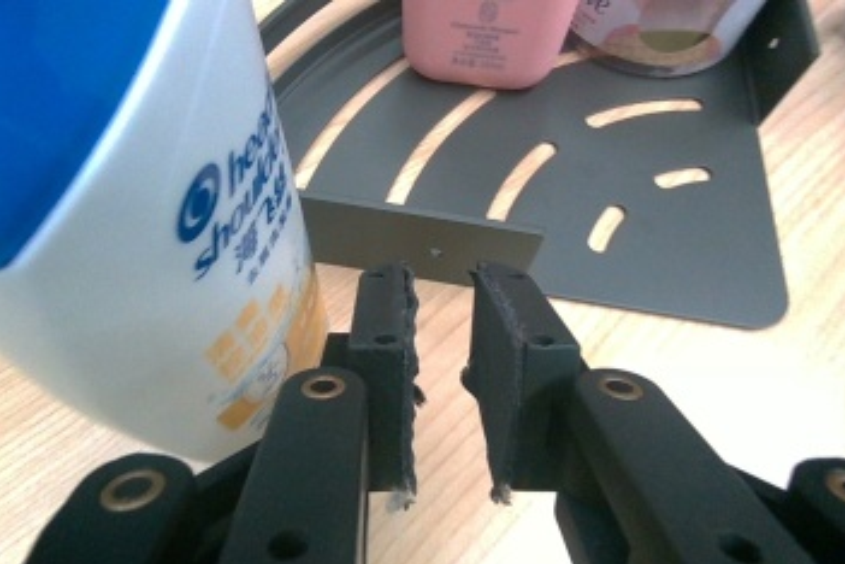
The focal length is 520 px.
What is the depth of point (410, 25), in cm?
21.6
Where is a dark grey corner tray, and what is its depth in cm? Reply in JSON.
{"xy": [687, 263], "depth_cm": 19.9}
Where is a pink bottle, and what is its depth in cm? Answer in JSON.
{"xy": [482, 42], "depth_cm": 21.2}
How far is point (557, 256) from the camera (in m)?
0.201
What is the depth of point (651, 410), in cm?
6.8
